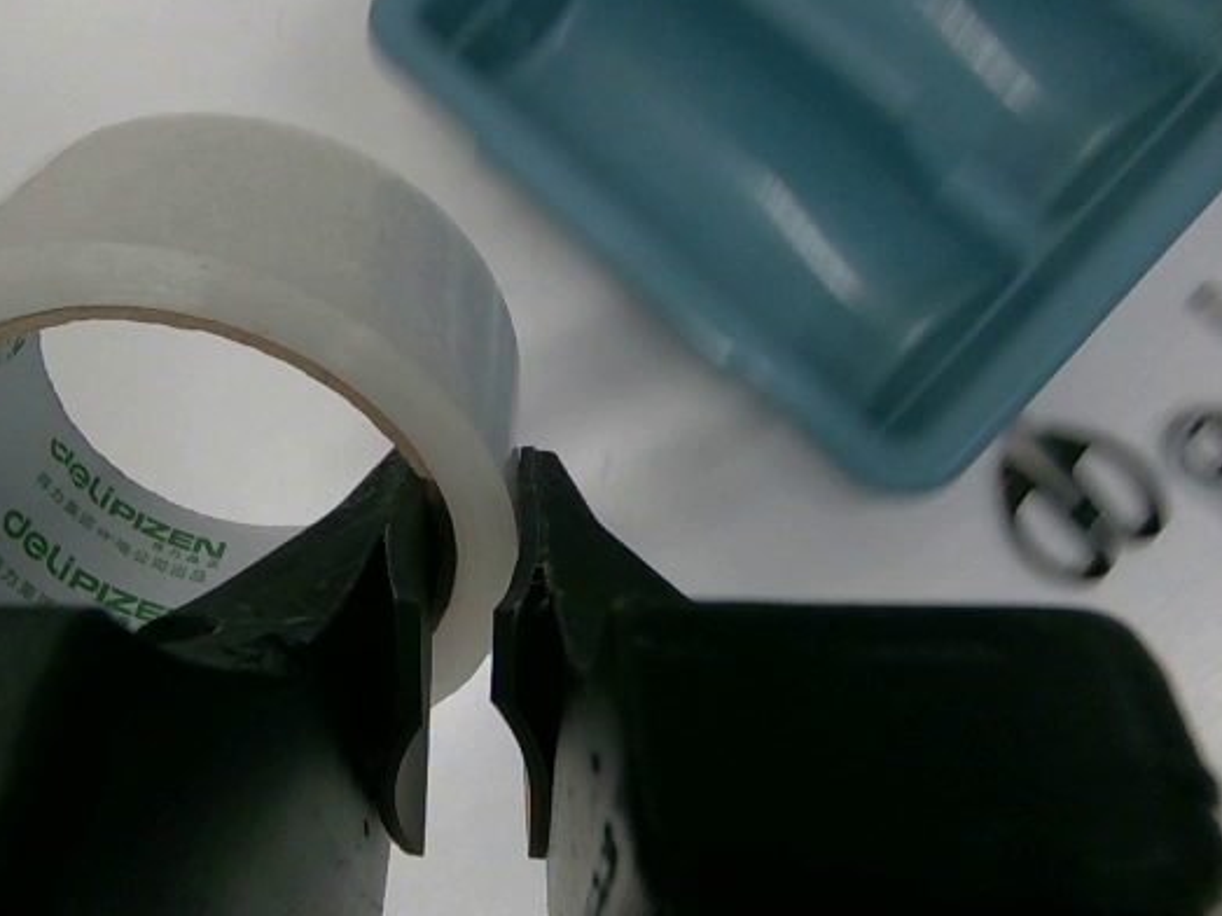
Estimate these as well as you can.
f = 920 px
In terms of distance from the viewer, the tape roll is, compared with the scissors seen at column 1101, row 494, closer.
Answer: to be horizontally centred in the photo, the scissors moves left.
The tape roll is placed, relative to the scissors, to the left in this shot.
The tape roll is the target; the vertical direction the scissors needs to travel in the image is up.
